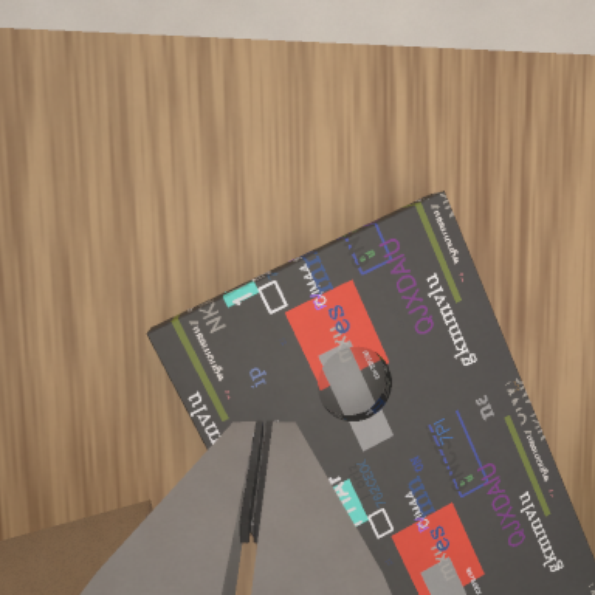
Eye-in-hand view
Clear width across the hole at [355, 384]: 2.8 cm
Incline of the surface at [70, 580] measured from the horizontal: 90 deg
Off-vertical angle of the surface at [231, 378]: 90 deg
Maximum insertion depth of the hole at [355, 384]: 0.8 cm
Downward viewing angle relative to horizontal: 80 deg
